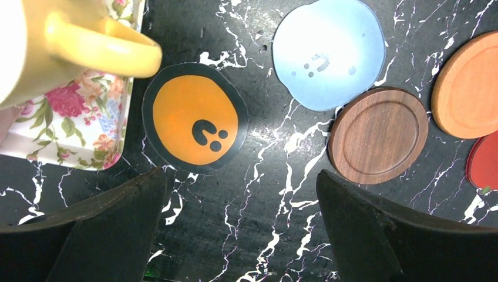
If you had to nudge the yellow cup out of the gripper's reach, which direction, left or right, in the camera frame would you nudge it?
left

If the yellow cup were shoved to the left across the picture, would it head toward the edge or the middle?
the edge

